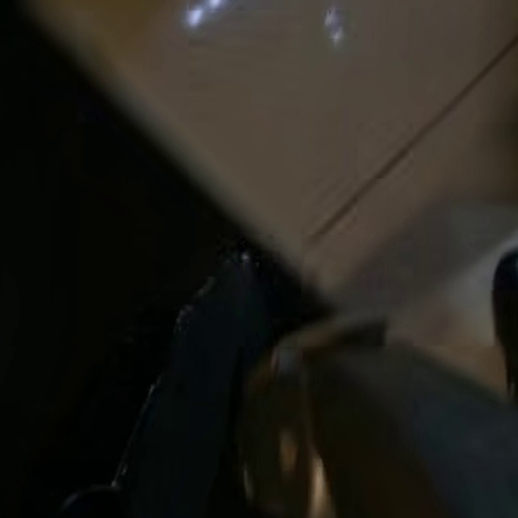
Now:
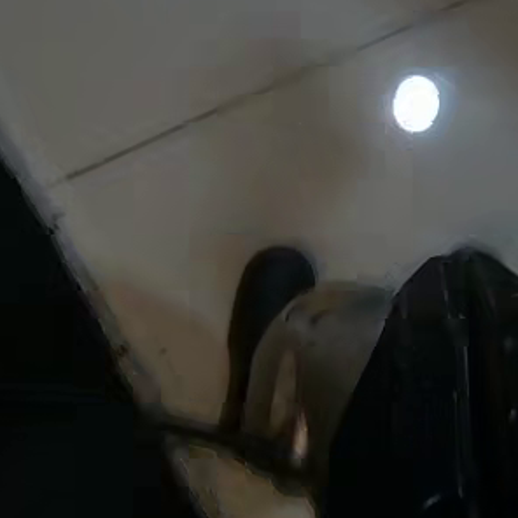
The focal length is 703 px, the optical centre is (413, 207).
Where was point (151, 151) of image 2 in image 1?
[380, 224]
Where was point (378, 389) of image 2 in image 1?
on the gripper
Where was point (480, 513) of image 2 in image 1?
on the gripper
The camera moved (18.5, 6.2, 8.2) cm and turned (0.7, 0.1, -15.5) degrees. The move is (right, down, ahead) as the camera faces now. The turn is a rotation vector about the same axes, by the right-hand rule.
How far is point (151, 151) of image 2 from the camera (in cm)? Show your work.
Same point in image 1: (380, 224)
Lens distortion: small
Without the rotation = (380, 224) rotated by (-0.7, -0.1, 15.5) degrees = (374, 223)
Parallax in x = 374 − 151 = 223 px
Pixels from centre = 374 − 413 = -39 px
Depth = (focal length × move right − pixels from centre × move ahead) ÷ parallax = (703 × 18.5 − (-39) × 8.2) ÷ 223 = (13005.5 − (-319.8)) ÷ 223 = 13325.3 ÷ 223 = 59.8 cm
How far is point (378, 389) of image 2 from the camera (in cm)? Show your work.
Same point in image 1: it moves with the camera, so can't triangulate
Estimated depth ≈ 7.6 cm
